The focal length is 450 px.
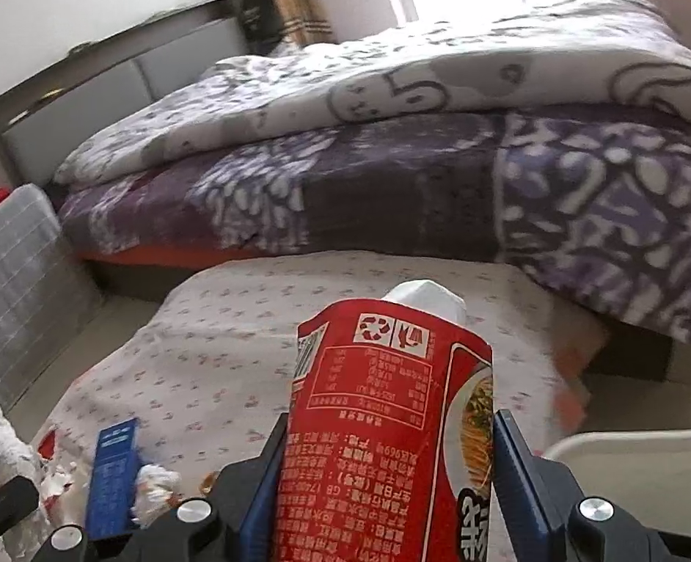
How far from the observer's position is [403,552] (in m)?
0.073

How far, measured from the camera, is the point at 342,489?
0.079 m

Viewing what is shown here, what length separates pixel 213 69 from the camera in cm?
198.7

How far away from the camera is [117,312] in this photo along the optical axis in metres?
1.372

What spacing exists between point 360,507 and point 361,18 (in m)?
2.934

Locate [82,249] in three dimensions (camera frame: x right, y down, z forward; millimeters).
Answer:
(-872, -116, 1314)

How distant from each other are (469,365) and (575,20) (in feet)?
4.017

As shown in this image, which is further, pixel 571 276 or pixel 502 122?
pixel 502 122

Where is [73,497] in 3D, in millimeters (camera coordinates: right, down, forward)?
(-274, 201, 348)

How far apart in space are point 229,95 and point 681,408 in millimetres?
1761

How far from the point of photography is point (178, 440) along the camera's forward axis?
0.404 metres

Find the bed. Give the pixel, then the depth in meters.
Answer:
(479,180), 0.462 meters

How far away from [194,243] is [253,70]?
142.3cm

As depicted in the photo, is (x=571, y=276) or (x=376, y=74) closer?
(x=571, y=276)

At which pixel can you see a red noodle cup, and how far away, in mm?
[384,488], 79 mm

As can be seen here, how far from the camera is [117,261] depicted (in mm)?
1183

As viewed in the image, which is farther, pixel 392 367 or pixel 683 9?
pixel 683 9

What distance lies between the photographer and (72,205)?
4.456 feet

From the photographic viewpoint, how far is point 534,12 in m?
1.174
